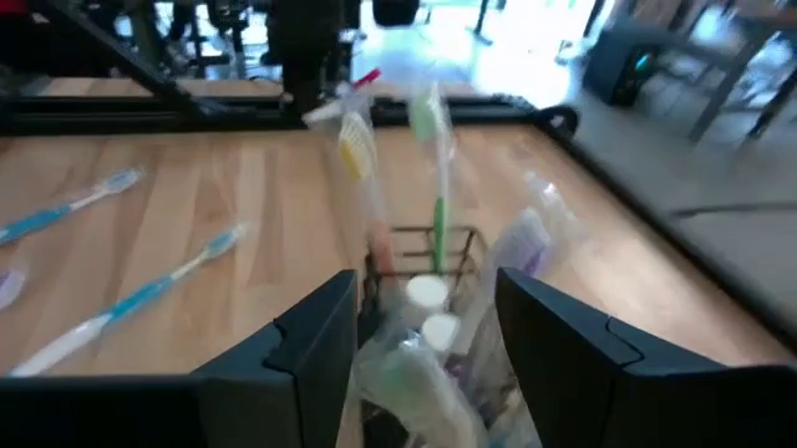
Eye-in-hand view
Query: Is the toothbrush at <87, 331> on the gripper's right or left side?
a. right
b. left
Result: b
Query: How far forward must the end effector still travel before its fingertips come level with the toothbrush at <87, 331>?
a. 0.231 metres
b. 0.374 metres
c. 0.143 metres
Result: c
